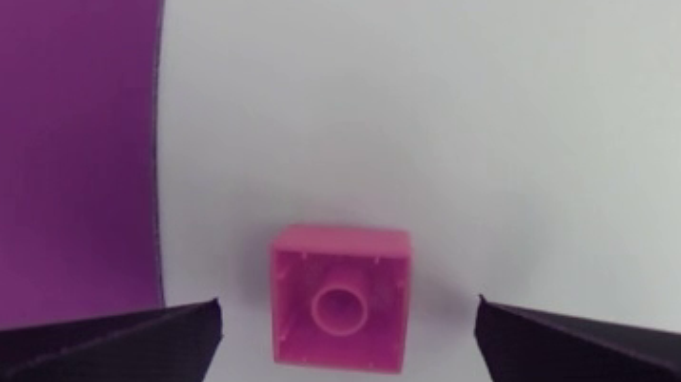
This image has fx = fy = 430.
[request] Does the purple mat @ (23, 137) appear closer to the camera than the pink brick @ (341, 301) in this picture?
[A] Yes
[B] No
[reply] [B]
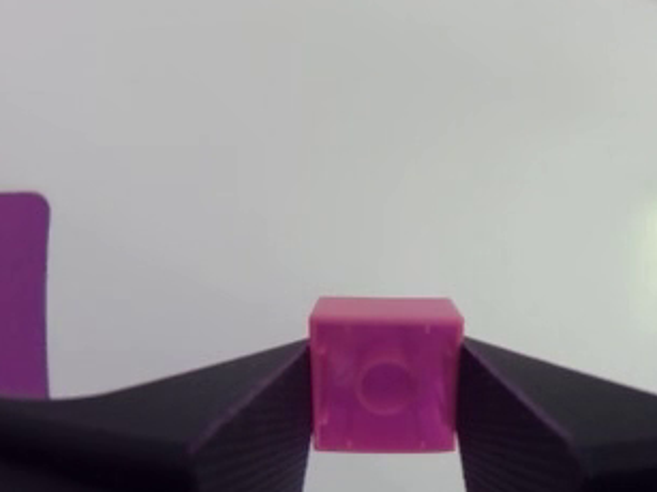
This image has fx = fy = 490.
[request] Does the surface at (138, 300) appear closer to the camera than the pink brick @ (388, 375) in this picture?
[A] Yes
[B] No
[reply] [B]
